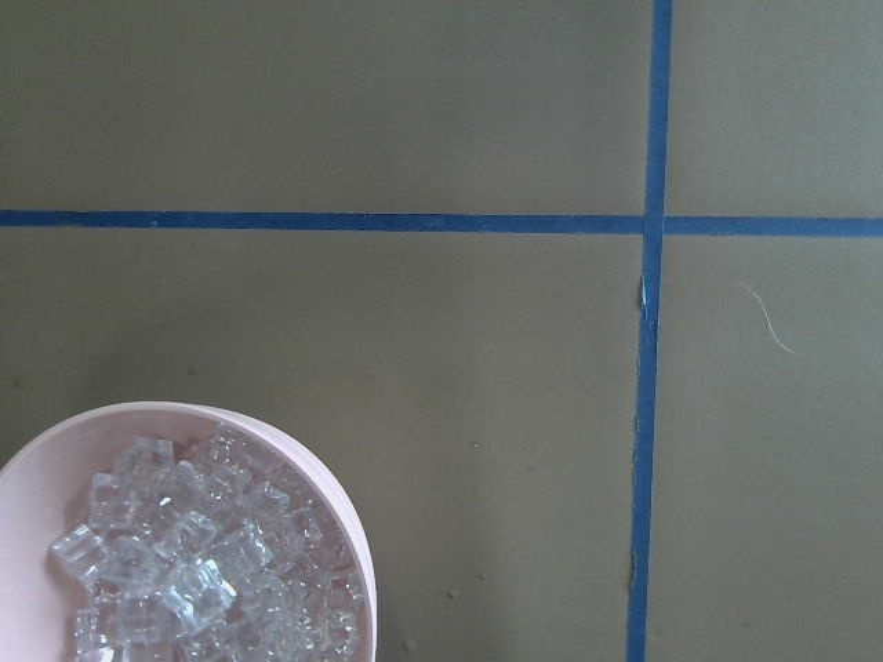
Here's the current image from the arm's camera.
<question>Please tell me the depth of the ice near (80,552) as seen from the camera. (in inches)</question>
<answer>13.6 inches</answer>
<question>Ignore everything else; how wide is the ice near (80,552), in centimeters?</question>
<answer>2.6 centimeters</answer>
